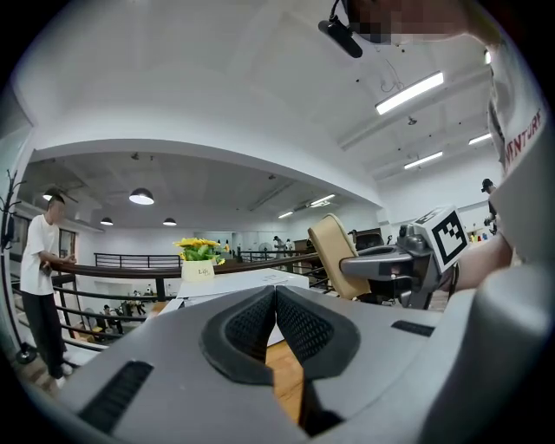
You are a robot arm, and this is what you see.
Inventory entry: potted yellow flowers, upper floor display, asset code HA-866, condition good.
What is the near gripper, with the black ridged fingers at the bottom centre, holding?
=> Nothing, it looks empty.
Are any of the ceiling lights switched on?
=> Yes, some of the ceiling lights are lit.
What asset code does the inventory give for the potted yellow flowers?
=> The asset code given for the potted yellow flowers is HA-866.
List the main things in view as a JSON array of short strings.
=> ["yellow flowers in a pale yellow pot", "person in a white shirt and dark trousers", "railing", "ceiling lights", "second gripper with a black-and-white square marker", "tan object", "person close by on the right"]
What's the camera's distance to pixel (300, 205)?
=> 546 cm.
